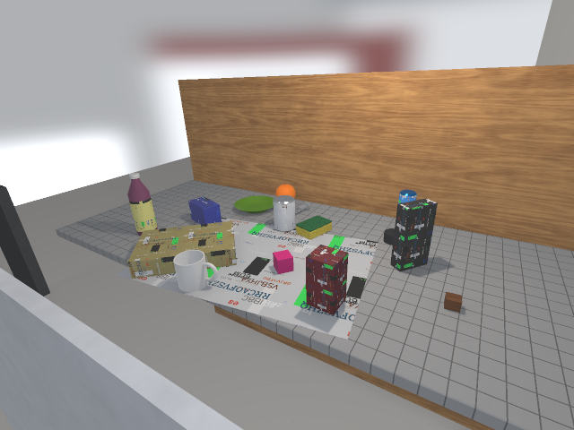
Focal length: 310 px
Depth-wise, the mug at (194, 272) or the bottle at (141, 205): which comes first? The mug
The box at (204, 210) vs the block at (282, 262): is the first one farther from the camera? Yep
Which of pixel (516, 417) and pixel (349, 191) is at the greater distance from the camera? Pixel (349, 191)
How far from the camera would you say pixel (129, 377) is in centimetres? 25.7 centimeters
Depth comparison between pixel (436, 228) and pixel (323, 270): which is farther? Pixel (436, 228)
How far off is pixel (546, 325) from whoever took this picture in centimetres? 64.5 centimeters
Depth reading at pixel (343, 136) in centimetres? 116.7 centimeters
